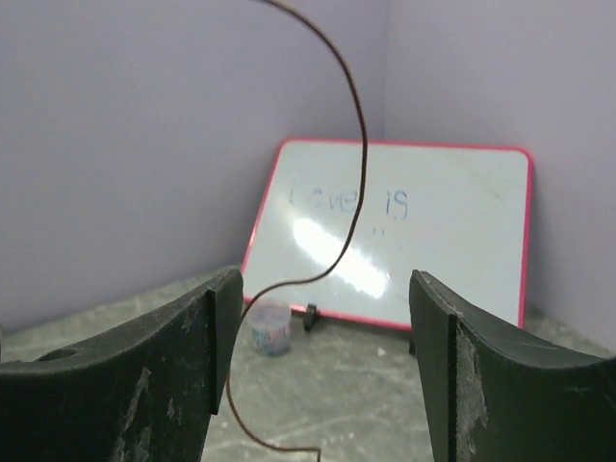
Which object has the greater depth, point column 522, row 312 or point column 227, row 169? Point column 227, row 169
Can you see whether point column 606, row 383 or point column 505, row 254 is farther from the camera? Point column 505, row 254
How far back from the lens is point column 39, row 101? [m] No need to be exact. ~0.55 m
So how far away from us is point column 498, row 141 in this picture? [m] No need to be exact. ~0.64 m
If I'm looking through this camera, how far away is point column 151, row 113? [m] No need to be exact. ~0.63 m
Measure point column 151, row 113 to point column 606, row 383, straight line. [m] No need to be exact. ~0.67 m
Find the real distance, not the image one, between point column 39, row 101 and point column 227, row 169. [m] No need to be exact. ~0.27 m
